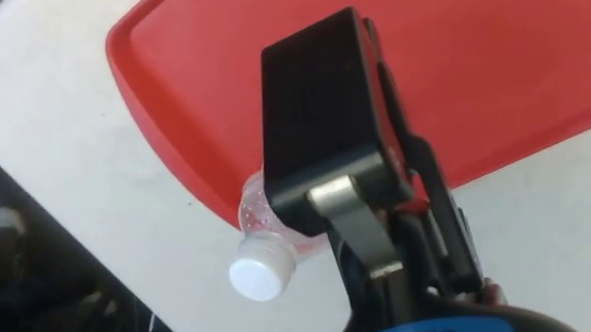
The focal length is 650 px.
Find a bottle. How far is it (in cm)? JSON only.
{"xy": [271, 249], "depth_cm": 33.8}
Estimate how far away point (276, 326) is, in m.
0.72
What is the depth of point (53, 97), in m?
0.60
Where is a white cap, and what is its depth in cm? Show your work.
Pixel: (262, 268)
Edge pixels: (247, 297), (275, 240)
Size in the image = √((275 - 247)² + (297 - 240)²) = 64 px
Actual size ≈ 3.5 cm
Distance from the camera = focal length × actual size / size in the image = 650 × 3.5 / 64 = 35.5 cm
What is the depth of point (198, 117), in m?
0.57
